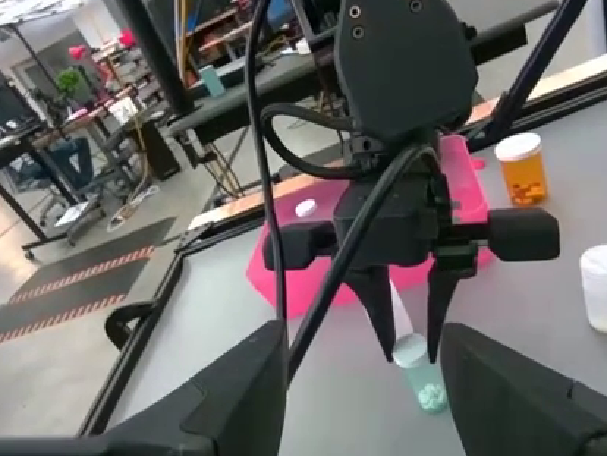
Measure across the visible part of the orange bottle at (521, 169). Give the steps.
True size ≈ 3.8 cm
Edges: (503, 173), (542, 166)
Apparent size = sqrt((542 - 503)^2 + (173 - 166)^2) = 40 px
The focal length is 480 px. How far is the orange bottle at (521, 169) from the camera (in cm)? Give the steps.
Depth = focal length * true size / apparent size = 480 * 3.8 / 40 = 45.6 cm
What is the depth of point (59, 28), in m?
4.437
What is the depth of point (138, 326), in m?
0.628
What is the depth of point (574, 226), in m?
0.446
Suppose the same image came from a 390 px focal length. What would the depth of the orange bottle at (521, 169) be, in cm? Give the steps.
Depth = focal length * true size / apparent size = 390 * 3.8 / 40 = 37.0 cm
